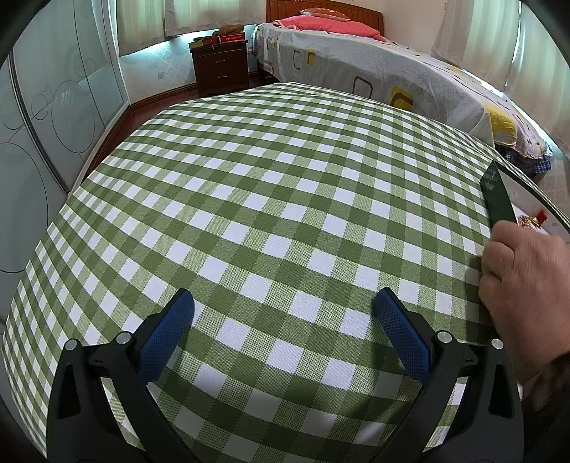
pixel (253, 294) compared to pixel (140, 155), nearer ... Pixel (253, 294).
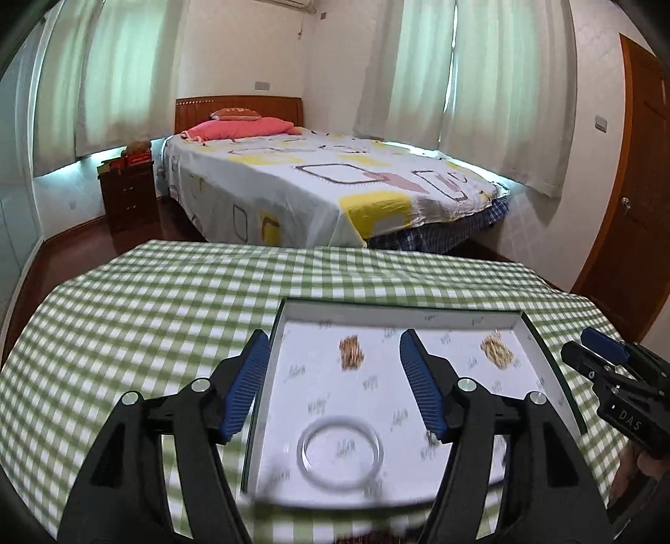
pixel (470, 333) compared to pixel (278, 336), nearer ... Pixel (278, 336).
